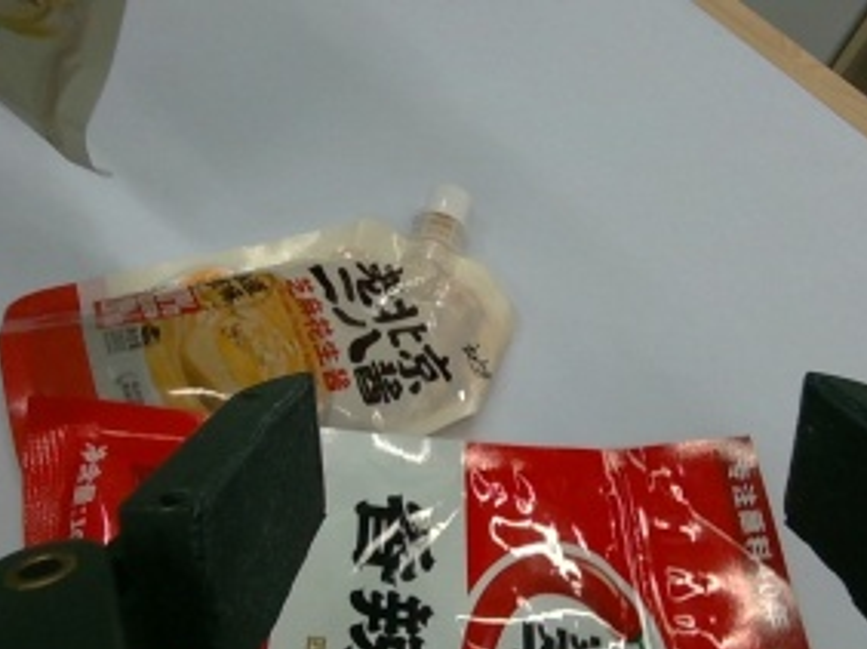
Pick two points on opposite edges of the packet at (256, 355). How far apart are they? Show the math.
Physical size ≈ 15.9 cm
Opposite edges: (13, 418), (502, 293)
Apparent size = √((502 - 13)² + (418 - 293)²) = 505 px
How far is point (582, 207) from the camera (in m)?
0.31
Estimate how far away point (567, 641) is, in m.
0.20
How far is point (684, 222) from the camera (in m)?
0.32
